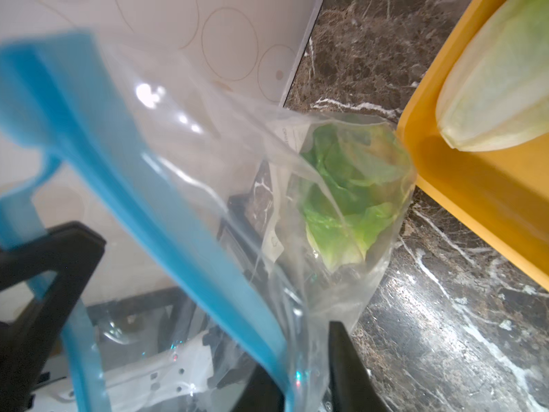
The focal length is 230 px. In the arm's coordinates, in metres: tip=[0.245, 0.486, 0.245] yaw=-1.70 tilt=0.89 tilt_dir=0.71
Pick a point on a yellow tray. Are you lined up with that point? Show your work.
Yellow tray: pixel (546, 196)
Going straight down, the gripper lands at: (445, 265)
Error right in the image: about 0.084 m
Error up in the image: about 0.067 m
Image right, in the arm's axes = (cos(yaw), sin(yaw)) = (cos(-1.70), sin(-1.70)) = (-0.129, -0.992)
Image up, in the arm's axes = (-sin(yaw), cos(yaw)) = (0.992, -0.129)
Move = error right * image right + error up * image up = 0.084 * (-0.129, -0.992) + 0.067 * (0.992, -0.129) = (0.056, -0.092) m
New position = tip + move = (0.245, 0.486) + (0.056, -0.092) = (0.301, 0.394) m
Distance to move = sqrt(0.056^2 + (-0.092)^2) = 0.108 m
Lined up (within 0.02 m)? 0.108 >= 0.02, so no
